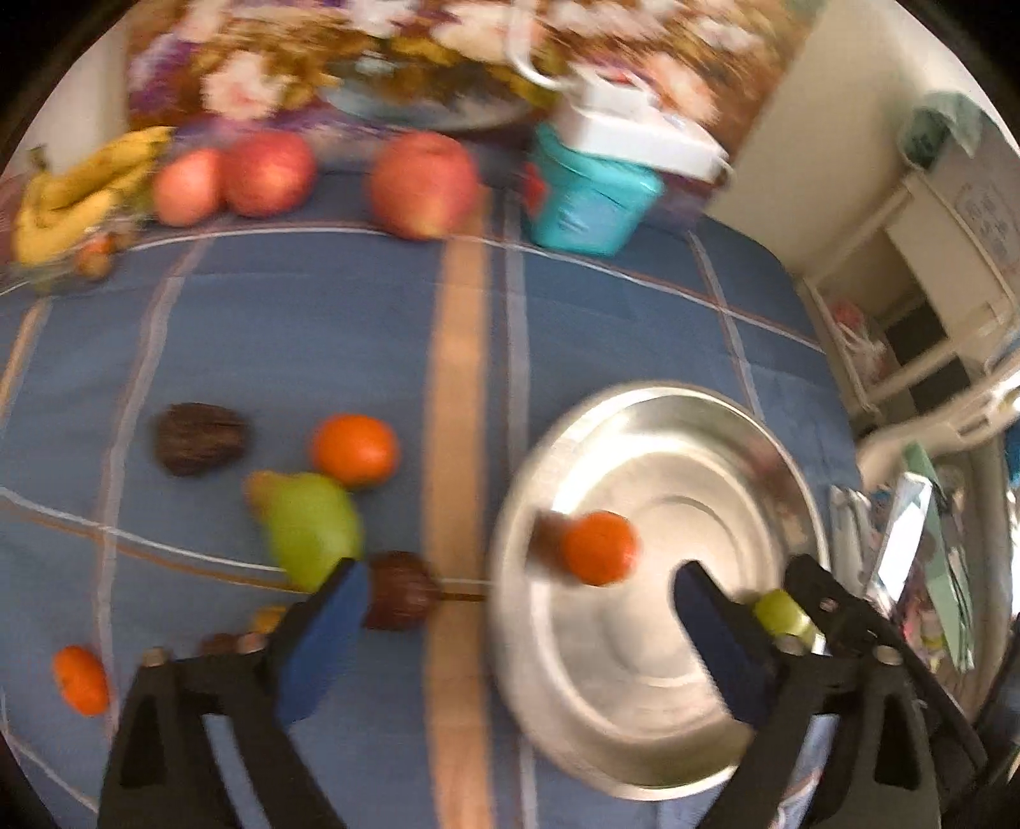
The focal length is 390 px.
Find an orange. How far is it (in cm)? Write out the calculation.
Position in the image: (600, 542)
Endpoints: (563, 558), (636, 538)
Apparent size = sqrt((636 - 563)^2 + (558 - 538)^2) = 76 px
Physical size ≈ 3.5 cm
Depth = focal length * physical size / apparent size = 390 * 3.5 / 76 = 18.0 cm
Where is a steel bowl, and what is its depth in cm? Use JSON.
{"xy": [600, 674], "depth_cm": 17.2}
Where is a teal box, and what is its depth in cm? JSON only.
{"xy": [582, 203], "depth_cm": 22.3}
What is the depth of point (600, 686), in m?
0.169
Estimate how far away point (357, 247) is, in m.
0.218
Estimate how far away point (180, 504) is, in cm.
14.3
